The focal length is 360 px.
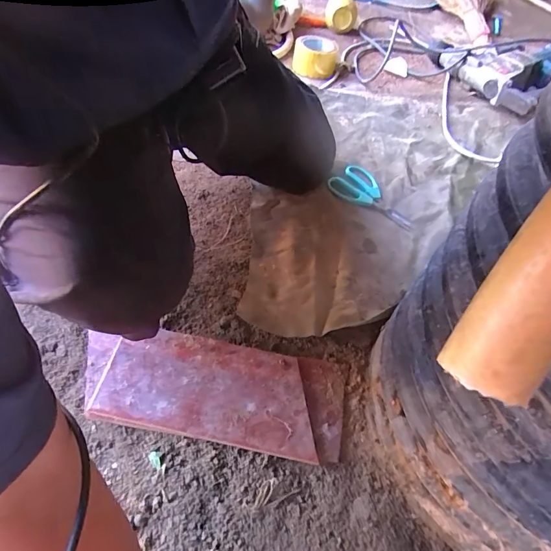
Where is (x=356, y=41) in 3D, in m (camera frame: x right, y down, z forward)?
(0.241, -0.698, 1.080)

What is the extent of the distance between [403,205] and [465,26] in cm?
89.9

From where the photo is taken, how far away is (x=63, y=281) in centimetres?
27.2

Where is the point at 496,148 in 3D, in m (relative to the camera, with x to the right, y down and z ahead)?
(0.506, -0.291, 0.826)

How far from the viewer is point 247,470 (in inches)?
16.42

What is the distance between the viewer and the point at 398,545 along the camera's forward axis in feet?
1.250

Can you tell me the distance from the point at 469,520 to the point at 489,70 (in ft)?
3.229

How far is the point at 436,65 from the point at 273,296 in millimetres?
907

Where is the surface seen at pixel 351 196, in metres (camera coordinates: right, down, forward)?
(0.147, -0.155, 0.705)

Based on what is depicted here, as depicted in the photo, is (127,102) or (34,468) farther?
(127,102)

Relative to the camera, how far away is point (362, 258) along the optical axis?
0.603m

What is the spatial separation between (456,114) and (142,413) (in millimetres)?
962

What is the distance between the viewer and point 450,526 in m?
0.351

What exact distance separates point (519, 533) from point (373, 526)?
152 mm

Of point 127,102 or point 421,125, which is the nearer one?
point 127,102

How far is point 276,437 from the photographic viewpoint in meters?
0.427

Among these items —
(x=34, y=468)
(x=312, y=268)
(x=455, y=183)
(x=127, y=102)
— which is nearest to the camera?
(x=34, y=468)

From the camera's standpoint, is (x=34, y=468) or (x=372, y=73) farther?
(x=372, y=73)

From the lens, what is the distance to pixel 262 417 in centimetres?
44.0

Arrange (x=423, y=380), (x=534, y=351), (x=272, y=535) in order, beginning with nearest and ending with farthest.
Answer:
(x=534, y=351), (x=423, y=380), (x=272, y=535)

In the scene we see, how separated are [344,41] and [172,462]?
1.175 meters

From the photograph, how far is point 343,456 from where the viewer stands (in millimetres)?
432

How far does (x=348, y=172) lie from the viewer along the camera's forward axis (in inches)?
28.70
